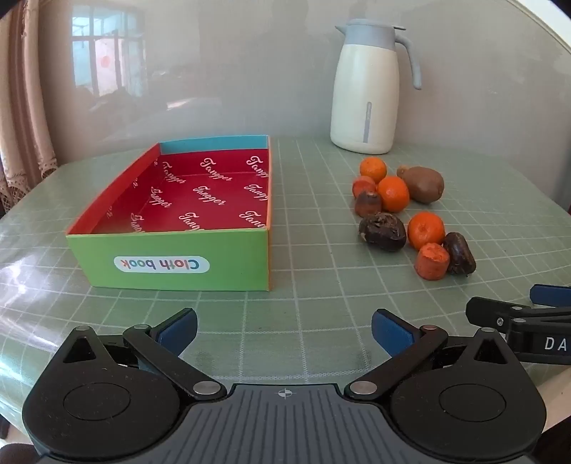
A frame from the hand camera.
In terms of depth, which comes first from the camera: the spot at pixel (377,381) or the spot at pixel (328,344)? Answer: The spot at pixel (377,381)
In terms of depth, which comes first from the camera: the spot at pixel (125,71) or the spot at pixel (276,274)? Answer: The spot at pixel (276,274)
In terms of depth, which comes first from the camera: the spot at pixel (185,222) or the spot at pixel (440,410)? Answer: The spot at pixel (440,410)
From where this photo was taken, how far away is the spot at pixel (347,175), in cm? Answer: 37.2 cm
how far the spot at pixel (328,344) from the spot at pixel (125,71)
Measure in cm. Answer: 65.1 cm
